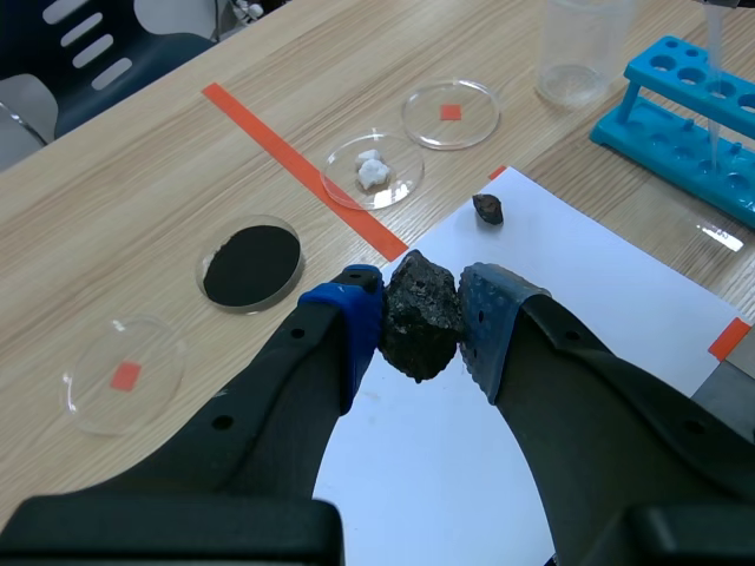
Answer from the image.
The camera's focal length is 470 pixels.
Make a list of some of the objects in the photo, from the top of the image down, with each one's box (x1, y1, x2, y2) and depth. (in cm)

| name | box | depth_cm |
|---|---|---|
| dark blue chair | [0, 0, 214, 138] | 87.7 |
| clear plastic cup | [537, 0, 636, 107] | 37.7 |
| blue test tube rack | [591, 37, 755, 228] | 36.4 |
| clear petri dish | [402, 79, 500, 150] | 43.3 |
| clear petri dish | [321, 129, 425, 210] | 41.0 |
| white rock | [359, 159, 390, 190] | 39.1 |
| white paper sheet | [315, 169, 737, 566] | 27.9 |
| clear petri dish | [195, 215, 304, 314] | 36.8 |
| clear petri dish | [64, 316, 186, 435] | 33.8 |

